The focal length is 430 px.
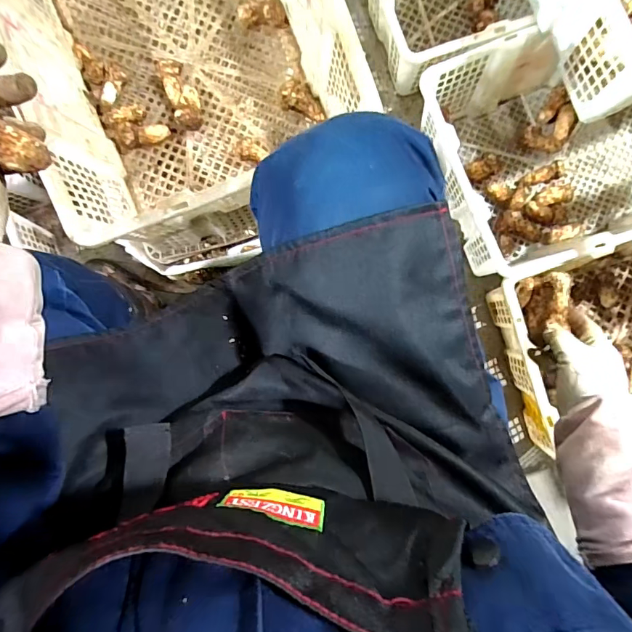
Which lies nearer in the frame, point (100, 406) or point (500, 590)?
point (500, 590)

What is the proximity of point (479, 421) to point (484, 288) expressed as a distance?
0.555 metres

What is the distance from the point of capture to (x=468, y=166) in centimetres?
81.5

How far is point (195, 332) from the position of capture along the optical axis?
0.453 m

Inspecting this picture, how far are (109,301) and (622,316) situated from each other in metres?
0.884

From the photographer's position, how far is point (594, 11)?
1.804 feet

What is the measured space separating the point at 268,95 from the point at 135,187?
229 mm

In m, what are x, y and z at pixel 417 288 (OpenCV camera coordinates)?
(0.075, -0.021, 0.320)

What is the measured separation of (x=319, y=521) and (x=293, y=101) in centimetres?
54.3

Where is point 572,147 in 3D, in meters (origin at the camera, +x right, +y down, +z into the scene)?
(0.502, -0.329, 0.842)

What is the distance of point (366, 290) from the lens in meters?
0.319

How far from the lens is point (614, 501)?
1.163 ft

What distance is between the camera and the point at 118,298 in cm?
55.7

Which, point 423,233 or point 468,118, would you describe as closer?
point 423,233

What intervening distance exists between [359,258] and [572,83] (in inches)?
22.70

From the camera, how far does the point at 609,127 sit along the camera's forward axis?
0.835m

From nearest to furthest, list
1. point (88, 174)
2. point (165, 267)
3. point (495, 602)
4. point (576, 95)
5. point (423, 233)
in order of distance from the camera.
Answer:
1. point (495, 602)
2. point (423, 233)
3. point (88, 174)
4. point (576, 95)
5. point (165, 267)

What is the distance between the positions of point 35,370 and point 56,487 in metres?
0.083

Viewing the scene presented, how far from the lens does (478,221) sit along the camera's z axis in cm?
66.4

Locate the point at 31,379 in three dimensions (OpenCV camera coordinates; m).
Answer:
(-0.201, 0.045, 0.305)

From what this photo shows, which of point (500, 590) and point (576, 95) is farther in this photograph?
point (576, 95)

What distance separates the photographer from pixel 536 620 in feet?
0.463

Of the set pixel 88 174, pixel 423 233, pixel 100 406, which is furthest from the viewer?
pixel 88 174
